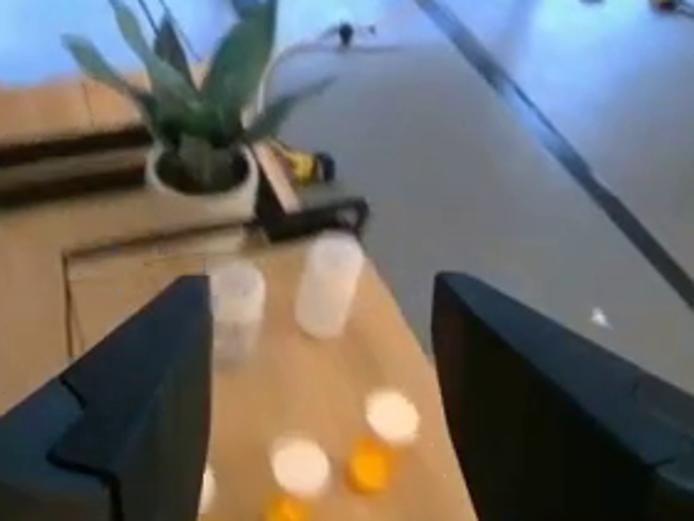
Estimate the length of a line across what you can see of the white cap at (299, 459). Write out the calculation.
Actual size ≈ 2.7 cm
Edge pixels: (299, 435), (299, 497)
Apparent size = 497 − 435 = 62 px
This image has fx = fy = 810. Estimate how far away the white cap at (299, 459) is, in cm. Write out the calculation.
Depth = focal length × actual size ÷ apparent size = 810 × 2.7 ÷ 62 = 35.3 cm
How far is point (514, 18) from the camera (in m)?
2.777
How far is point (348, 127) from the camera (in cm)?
223.2
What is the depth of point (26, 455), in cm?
6.1
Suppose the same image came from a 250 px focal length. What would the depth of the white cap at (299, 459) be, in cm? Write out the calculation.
Depth = focal length × actual size ÷ apparent size = 250 × 2.7 ÷ 62 = 10.9 cm
